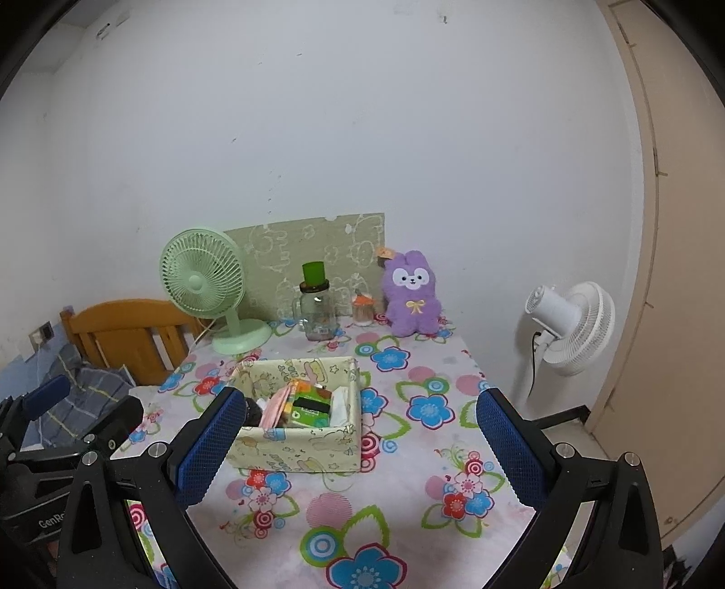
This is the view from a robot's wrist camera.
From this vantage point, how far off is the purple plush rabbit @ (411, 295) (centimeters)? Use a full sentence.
The z-distance from the camera to the purple plush rabbit @ (411, 295) is 65.3 centimeters.
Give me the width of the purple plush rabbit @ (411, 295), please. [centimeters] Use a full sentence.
From the image, the width of the purple plush rabbit @ (411, 295) is estimated at 12.8 centimeters.
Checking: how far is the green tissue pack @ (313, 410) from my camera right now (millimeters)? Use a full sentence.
The green tissue pack @ (313, 410) is at a depth of 351 millimeters.
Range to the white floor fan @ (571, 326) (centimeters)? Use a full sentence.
The white floor fan @ (571, 326) is at a depth of 60.4 centimeters.
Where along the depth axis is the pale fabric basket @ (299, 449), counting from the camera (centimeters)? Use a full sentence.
From the lens, the pale fabric basket @ (299, 449) is about 30.4 centimeters away.
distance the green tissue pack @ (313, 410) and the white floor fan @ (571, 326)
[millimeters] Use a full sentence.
The straight-line distance between the green tissue pack @ (313, 410) and the white floor fan @ (571, 326) is 694 millimeters.
